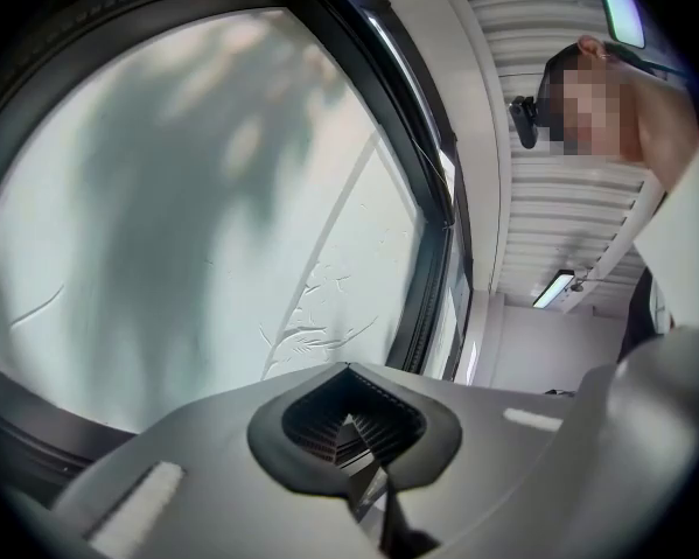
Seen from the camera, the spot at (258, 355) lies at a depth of 21.6 centimetres.
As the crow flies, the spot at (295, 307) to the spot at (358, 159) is 32.9 centimetres.
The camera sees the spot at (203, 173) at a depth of 14.1 centimetres.
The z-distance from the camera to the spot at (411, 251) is 58.4 centimetres.
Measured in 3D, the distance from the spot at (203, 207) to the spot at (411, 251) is 57.2 centimetres.
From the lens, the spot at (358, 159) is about 33.5 centimetres away.
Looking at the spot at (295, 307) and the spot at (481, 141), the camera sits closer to the spot at (295, 307).
